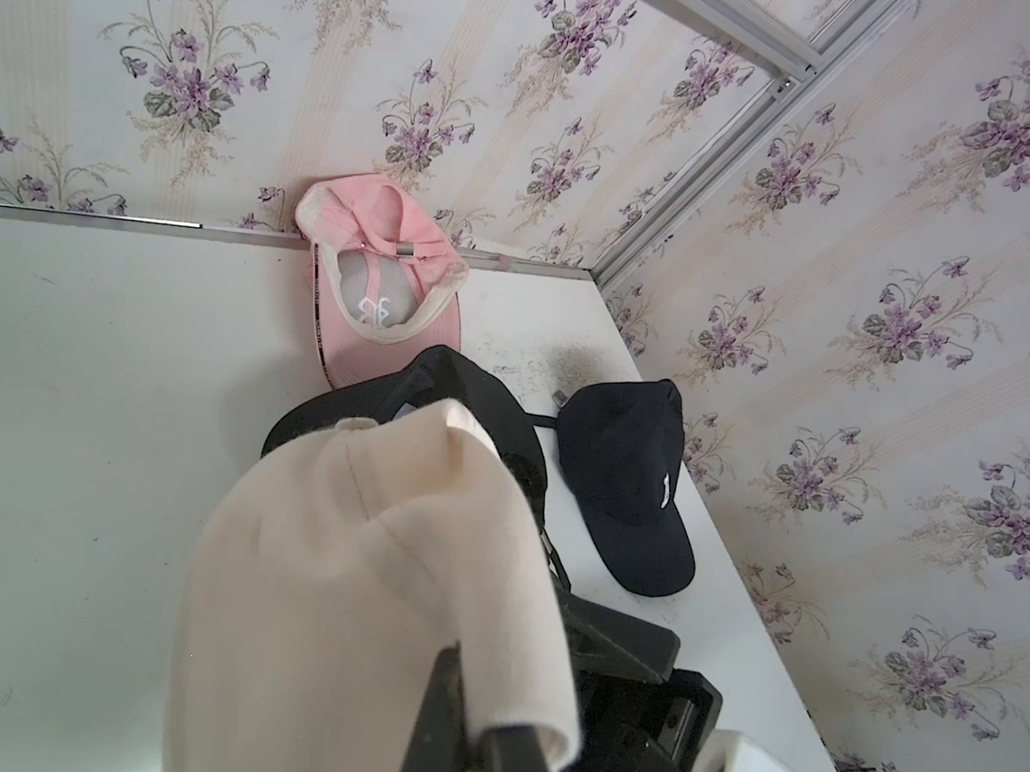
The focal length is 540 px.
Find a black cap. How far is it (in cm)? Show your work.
Position in the image: (622, 423)
Endpoints: (574, 494), (675, 486)
Size in the image = √((675 - 574)² + (494 - 486)²) = 101 px
Actual size ≈ 11.9 cm
Depth = focal length × actual size / size in the image = 540 × 11.9 / 101 = 63.6 cm
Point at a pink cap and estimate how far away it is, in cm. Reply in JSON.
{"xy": [391, 271], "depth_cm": 64.0}
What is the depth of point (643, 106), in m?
0.69
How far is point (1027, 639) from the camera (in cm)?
57.2
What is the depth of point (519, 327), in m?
0.74
